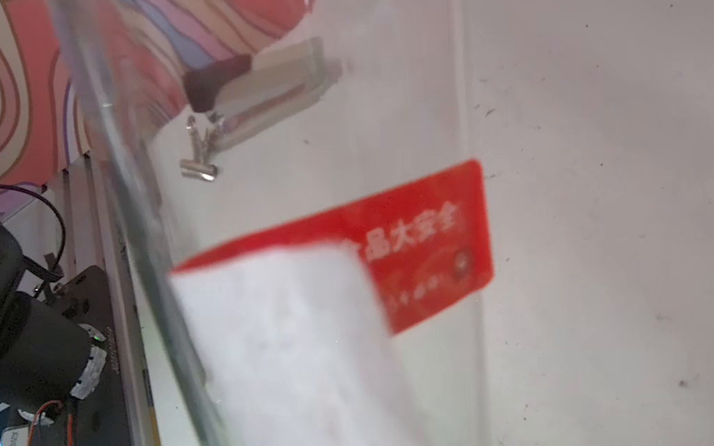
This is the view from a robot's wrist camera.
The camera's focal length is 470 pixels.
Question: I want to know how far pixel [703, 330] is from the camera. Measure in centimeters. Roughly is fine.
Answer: Around 20 centimeters.

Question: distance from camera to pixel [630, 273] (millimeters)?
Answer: 232 millimeters or so.

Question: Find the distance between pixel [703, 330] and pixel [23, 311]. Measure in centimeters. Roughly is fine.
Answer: It comes to 38 centimeters.

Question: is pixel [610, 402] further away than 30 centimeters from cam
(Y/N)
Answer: N

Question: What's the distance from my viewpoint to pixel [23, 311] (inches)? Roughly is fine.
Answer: It's roughly 12 inches from the lens.

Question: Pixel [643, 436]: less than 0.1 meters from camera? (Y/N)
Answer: N

